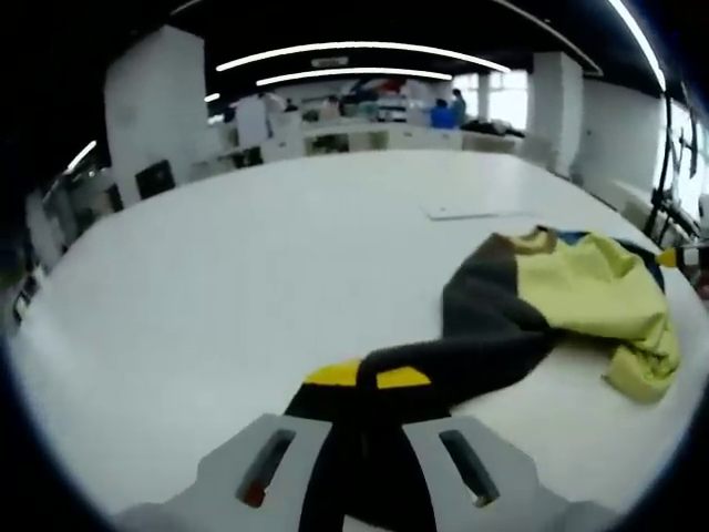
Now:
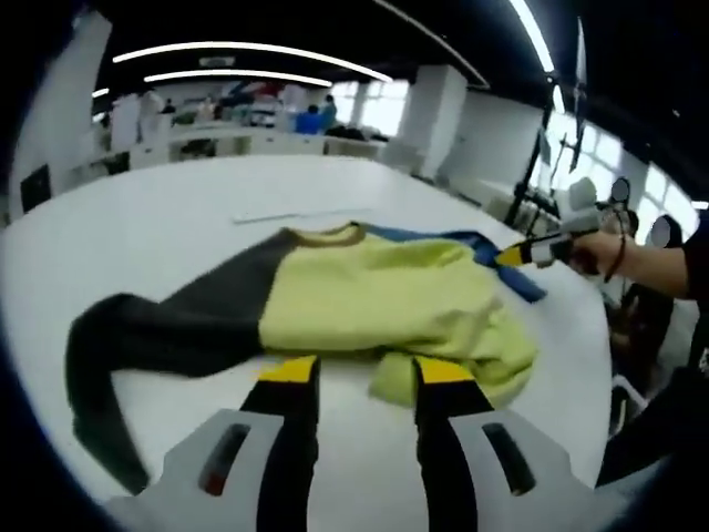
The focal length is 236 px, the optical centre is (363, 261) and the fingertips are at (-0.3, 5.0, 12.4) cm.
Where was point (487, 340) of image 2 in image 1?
[664, 341]
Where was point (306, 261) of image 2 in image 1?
[531, 269]
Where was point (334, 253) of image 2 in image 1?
[545, 260]
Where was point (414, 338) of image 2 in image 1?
[636, 336]
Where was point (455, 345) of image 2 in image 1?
[652, 342]
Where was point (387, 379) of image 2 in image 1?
[616, 368]
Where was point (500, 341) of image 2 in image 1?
[668, 342]
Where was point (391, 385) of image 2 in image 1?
[620, 374]
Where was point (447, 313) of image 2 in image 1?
[654, 314]
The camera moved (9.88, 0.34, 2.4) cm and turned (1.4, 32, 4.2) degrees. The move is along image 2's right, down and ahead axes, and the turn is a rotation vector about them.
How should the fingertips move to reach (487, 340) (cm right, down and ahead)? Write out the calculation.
In image 1: (664, 341)
Lens distortion: too large to triangulate
Depth by eye ≈ 16.7 cm
Right of the camera ≈ 10.2 cm
Down from the camera ≈ 6.6 cm
Offset = (right, down, depth) - fingertips = (10.2, 6.6, 16.7) - (-0.3, 5.0, 12.4) = (10.5, 1.6, 4.3) cm
Is that point where the fingertips would close? no
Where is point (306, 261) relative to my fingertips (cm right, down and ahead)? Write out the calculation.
In image 1: (531, 269)
Lens distortion: too large to triangulate
Depth by eye ≈ 25.8 cm
Right of the camera ≈ -6.4 cm
Down from the camera ≈ 0.0 cm
Offset = (right, down, depth) - fingertips = (-6.4, 0.0, 25.8) - (-0.3, 5.0, 12.4) = (-6.1, -5.0, 13.4) cm
Is that point where the fingertips would close? no
